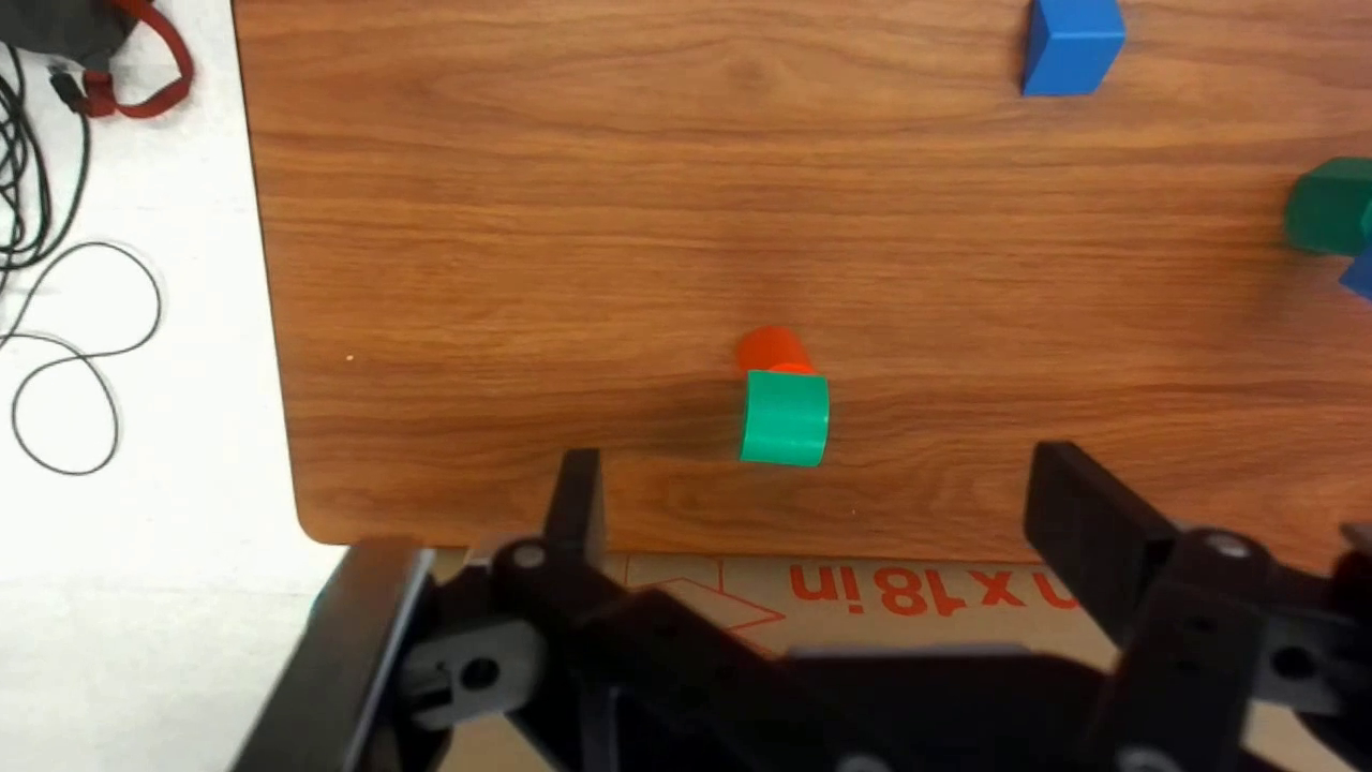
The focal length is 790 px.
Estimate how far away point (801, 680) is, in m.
0.08
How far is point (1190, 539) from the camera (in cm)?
12.0
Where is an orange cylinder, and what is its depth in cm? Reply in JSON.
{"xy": [773, 351], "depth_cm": 32.4}
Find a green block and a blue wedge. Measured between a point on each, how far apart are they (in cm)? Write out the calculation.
Green block: at (787, 418), depth ≈ 27.5 cm
Blue wedge: at (1073, 45), depth ≈ 30.0 cm
Offset in the image plane ≈ 18.0 cm
Depth offset = 30.0 - 27.5 = 2.5 cm
Distance = √(offset in the image plane² + depth offset²) = √(18.0² + 2.5²) = 18.2 cm
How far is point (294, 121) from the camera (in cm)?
33.0
